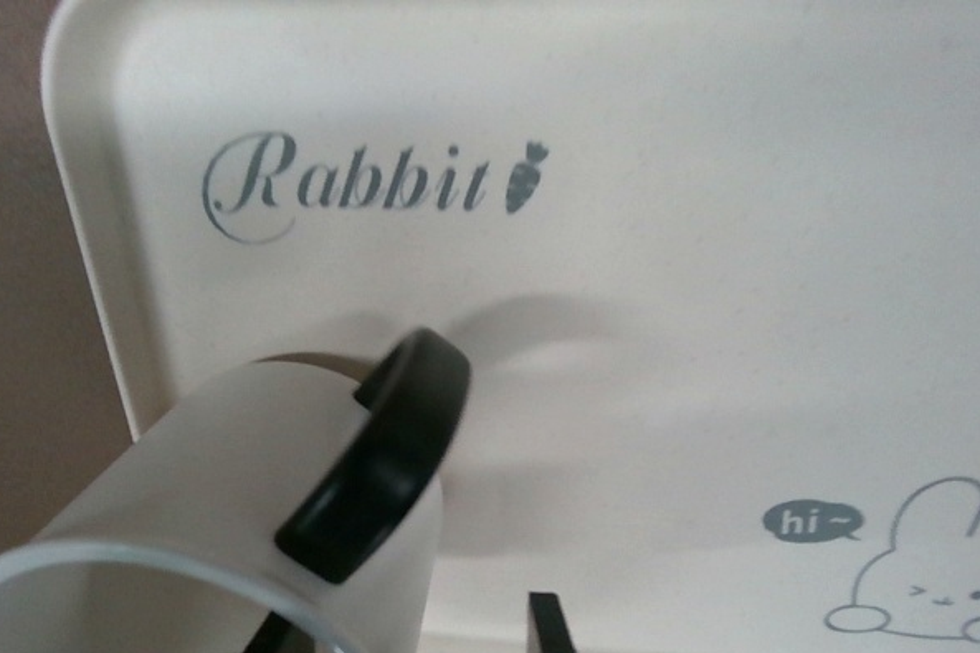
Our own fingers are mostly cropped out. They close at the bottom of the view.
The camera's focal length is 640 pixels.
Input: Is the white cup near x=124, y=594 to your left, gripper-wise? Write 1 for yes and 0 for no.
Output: 1
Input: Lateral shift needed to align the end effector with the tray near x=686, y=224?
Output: right: 65 millimeters
